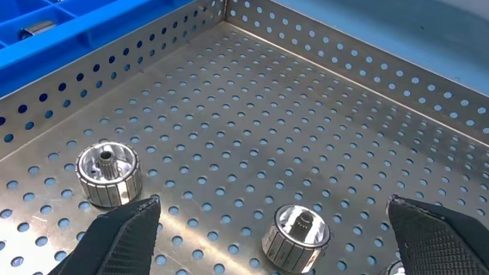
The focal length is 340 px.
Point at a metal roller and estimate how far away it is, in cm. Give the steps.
Pixel: (106, 166)
Edge pixels: (79, 178), (139, 170)
Apparent size = √((139 - 79)² + (178 - 170)²) = 61 px
Real size ≈ 3.7 cm
Distance = focal length · real size / apparent size = 340 · 3.7 / 61 = 20.6 cm
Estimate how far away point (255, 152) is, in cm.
29.0
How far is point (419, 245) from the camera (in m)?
0.086
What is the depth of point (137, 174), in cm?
23.2
